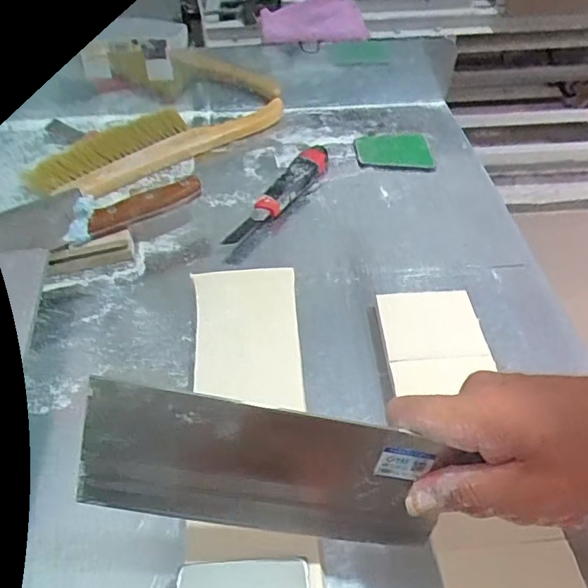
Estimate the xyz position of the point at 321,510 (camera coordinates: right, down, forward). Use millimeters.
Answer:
(16, 126, 315)

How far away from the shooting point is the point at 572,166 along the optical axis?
7.352ft

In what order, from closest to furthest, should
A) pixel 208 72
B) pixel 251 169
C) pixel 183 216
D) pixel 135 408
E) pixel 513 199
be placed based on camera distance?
pixel 135 408
pixel 183 216
pixel 251 169
pixel 208 72
pixel 513 199

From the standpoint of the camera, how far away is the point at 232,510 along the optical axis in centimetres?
31.2

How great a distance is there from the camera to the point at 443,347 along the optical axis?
1.567 ft

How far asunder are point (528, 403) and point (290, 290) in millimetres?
293

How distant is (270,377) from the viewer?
468 millimetres

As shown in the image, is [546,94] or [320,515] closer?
[320,515]

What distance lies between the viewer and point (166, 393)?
0.877ft

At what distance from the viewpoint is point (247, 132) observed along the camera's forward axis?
2.422 feet

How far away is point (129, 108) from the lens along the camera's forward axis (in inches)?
31.06

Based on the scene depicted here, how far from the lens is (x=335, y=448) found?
292 millimetres

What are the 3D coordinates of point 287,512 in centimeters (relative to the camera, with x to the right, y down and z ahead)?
(-0.4, 12.7, 31.5)

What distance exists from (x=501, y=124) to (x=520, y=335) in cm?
163.9

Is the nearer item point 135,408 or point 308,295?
point 135,408

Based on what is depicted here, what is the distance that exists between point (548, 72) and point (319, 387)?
7.193ft

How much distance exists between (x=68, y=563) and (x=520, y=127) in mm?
1993

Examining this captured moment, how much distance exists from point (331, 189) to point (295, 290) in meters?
0.17

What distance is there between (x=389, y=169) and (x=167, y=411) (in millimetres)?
507

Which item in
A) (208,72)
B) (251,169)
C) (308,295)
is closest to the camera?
(308,295)

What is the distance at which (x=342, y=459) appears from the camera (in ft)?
0.97

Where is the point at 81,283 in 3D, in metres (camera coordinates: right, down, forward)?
(-0.218, -0.010, 0.556)

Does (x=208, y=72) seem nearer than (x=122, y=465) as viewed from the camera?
No
